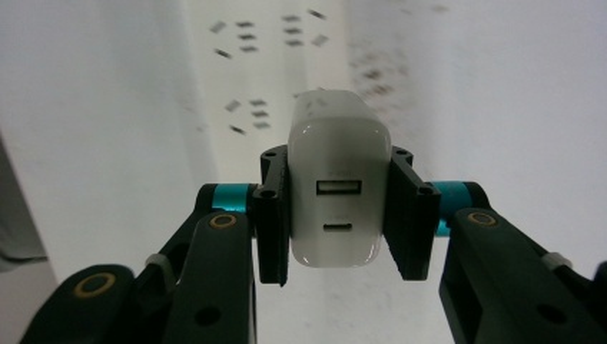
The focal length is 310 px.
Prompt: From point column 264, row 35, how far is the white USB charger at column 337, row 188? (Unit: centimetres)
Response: 11.3 centimetres

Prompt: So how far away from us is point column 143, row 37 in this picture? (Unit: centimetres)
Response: 18.8 centimetres

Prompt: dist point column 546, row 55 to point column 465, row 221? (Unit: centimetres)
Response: 22.0 centimetres

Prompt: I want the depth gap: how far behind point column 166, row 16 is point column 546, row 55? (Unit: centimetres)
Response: 3.2 centimetres

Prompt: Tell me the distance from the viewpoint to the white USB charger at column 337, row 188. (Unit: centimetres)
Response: 9.7 centimetres

